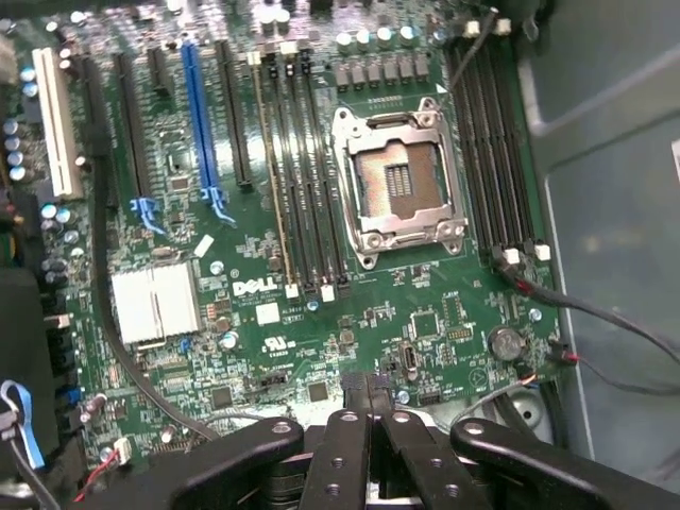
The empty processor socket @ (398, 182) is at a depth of 268 millimeters.
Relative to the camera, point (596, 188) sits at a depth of 228 millimeters.
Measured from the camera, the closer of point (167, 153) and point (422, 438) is point (422, 438).
